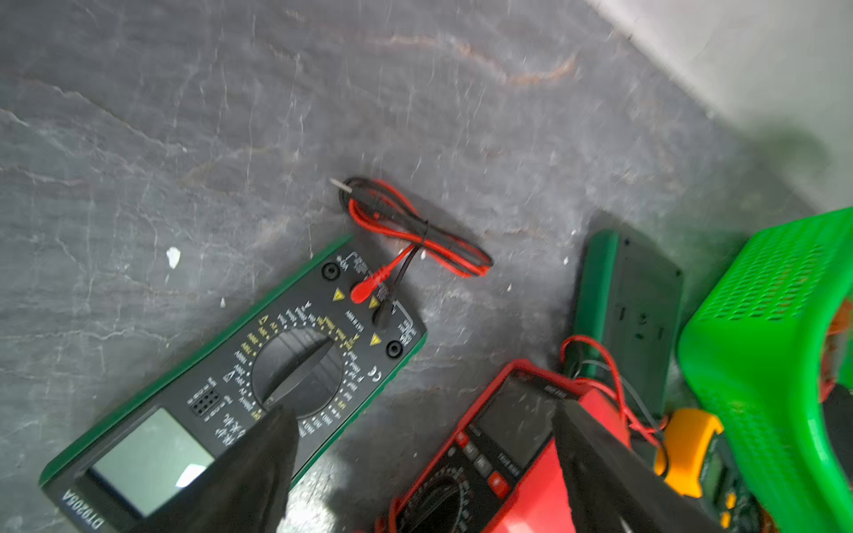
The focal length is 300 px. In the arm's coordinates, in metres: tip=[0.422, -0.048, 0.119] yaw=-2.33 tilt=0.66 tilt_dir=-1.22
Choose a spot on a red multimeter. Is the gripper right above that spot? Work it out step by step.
Red multimeter: at (508, 452)
Spot straight below the gripper: (381, 365)
Error right in the image: about 0.064 m
Error up in the image: about -0.041 m
Image right, in the arm's axes = (cos(yaw), sin(yaw)) = (cos(-2.33), sin(-2.33)) = (-0.688, -0.725)
Image up, in the arm's axes = (-sin(yaw), cos(yaw)) = (0.725, -0.688)
Move = error right * image right + error up * image up = 0.064 * (-0.688, -0.725) + (-0.041) * (0.725, -0.688) = (-0.074, -0.018) m
New position = tip + move = (0.422, -0.048) + (-0.074, -0.018) = (0.348, -0.066) m
Length of the move = sqrt((-0.074)^2 + (-0.018)^2) = 0.076 m
Lined up (within 0.02 m)? 0.076 >= 0.02, so no
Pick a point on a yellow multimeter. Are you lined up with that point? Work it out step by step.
Yellow multimeter: at (687, 443)
Spot straight below the gripper: (381, 365)
Error right in the image: about 0.248 m
Error up in the image: about -0.077 m
Image right, in the arm's axes = (cos(yaw), sin(yaw)) = (cos(-2.33), sin(-2.33)) = (-0.688, -0.725)
Image up, in the arm's axes = (-sin(yaw), cos(yaw)) = (0.725, -0.688)
Move = error right * image right + error up * image up = 0.248 * (-0.688, -0.725) + (-0.077) * (0.725, -0.688) = (-0.226, -0.127) m
New position = tip + move = (0.422, -0.048) + (-0.226, -0.127) = (0.196, -0.175) m
Length of the move = sqrt((-0.226)^2 + (-0.127)^2) = 0.259 m
Lined up (within 0.02 m)? 0.259 >= 0.02, so no
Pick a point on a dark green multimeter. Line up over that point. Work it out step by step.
Dark green multimeter: at (633, 304)
Spot straight below the gripper: (381, 365)
Error right in the image: about 0.190 m
Error up in the image: about 0.029 m
Image right, in the arm's axes = (cos(yaw), sin(yaw)) = (cos(-2.33), sin(-2.33)) = (-0.688, -0.725)
Image up, in the arm's axes = (-sin(yaw), cos(yaw)) = (0.725, -0.688)
Move = error right * image right + error up * image up = 0.190 * (-0.688, -0.725) + 0.029 * (0.725, -0.688) = (-0.110, -0.158) m
New position = tip + move = (0.422, -0.048) + (-0.110, -0.158) = (0.312, -0.206) m
Length of the move = sqrt((-0.110)^2 + (-0.158)^2) = 0.193 m
Lined up already (within 0.02 m)? 0.193 >= 0.02, so no
